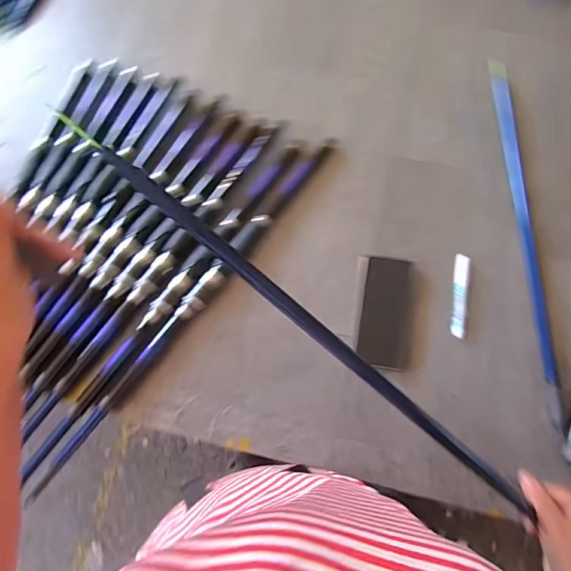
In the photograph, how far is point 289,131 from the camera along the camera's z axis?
708 mm

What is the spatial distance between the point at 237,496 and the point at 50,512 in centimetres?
110.1

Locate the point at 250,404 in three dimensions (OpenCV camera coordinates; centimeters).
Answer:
(-4.6, 15.7, 58.2)

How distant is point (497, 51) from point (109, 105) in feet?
2.183

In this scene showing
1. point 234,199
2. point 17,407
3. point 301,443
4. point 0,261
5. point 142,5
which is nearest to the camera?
point 0,261

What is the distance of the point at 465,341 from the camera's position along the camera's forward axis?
23.66 inches

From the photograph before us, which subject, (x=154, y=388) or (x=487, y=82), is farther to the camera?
(x=487, y=82)

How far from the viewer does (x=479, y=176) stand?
682 mm

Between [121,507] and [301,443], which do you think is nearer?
[301,443]

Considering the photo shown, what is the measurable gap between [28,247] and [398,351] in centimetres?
46.5

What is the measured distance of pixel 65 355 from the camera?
1.975 feet

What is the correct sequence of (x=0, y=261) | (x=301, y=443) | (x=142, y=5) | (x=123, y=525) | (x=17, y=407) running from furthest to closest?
(x=123, y=525), (x=142, y=5), (x=301, y=443), (x=17, y=407), (x=0, y=261)

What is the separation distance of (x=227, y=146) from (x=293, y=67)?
0.192 meters

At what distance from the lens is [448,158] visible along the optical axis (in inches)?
27.43

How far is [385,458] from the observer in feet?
1.806

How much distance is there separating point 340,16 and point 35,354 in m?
0.757

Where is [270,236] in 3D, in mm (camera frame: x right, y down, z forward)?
(-22, -74, 661)

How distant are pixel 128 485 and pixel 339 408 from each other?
3.172ft

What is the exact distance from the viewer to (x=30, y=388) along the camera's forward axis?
585 mm

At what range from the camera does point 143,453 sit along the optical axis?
1.304m

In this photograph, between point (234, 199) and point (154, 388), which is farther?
point (234, 199)

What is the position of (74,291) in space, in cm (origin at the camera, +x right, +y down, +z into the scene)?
(-30.1, 0.9, 62.7)

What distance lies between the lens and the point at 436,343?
0.601m
